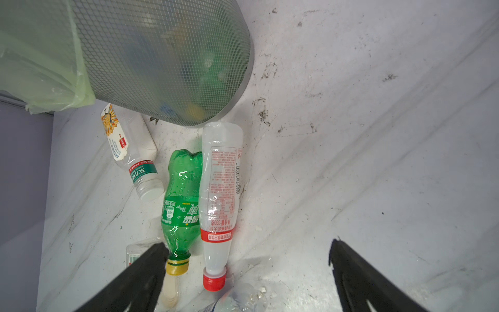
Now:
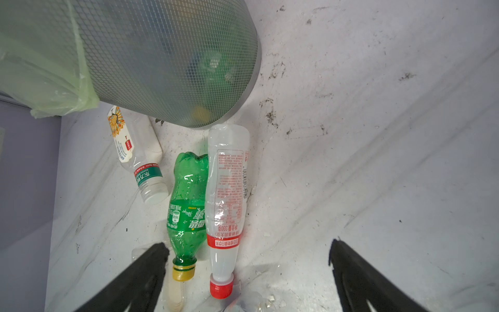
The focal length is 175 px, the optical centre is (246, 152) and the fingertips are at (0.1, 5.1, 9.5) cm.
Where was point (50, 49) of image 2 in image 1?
[49, 46]
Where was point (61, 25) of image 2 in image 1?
[58, 24]
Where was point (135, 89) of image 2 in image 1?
[130, 88]
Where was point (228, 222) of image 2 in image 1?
[221, 217]
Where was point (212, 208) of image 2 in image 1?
[205, 203]
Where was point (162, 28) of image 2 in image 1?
[158, 29]
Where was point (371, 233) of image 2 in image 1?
[356, 225]
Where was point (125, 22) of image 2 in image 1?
[122, 22]
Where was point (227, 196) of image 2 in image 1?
[220, 192]
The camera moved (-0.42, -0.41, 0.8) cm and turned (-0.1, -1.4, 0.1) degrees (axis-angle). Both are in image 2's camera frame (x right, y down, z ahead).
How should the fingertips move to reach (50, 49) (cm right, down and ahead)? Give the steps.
In image 1: (49, 46)
Lens distortion: small
With the camera's turn undone = (49, 46) rotated by (0.1, 1.4, -0.1) degrees = (58, 49)
Shift in x = 58 - 50 = 8 px, too small to triangulate
Depth ≈ 11.3 cm
Right of the camera ≈ -12.7 cm
Down from the camera ≈ -6.2 cm
From the fingertips = (right, down, depth) - fingertips = (-12.7, -6.2, 11.3) - (0.1, 5.1, 9.5) = (-12.8, -11.3, 1.8) cm
Would closing now pinch that exact spot? no
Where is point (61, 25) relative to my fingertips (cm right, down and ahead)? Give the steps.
In image 1: (58, 24)
Lens distortion: small
With the camera's turn undone = (58, 24) rotated by (0.1, 1.4, -0.1) degrees = (67, 27)
Shift in x = 67 - 61 = 6 px, too small to triangulate
Depth ≈ 10.8 cm
Right of the camera ≈ -11.5 cm
Down from the camera ≈ -7.3 cm
From the fingertips = (right, down, depth) - fingertips = (-11.5, -7.3, 10.8) - (0.1, 5.1, 9.5) = (-11.6, -12.4, 1.3) cm
Would closing now pinch that exact spot? no
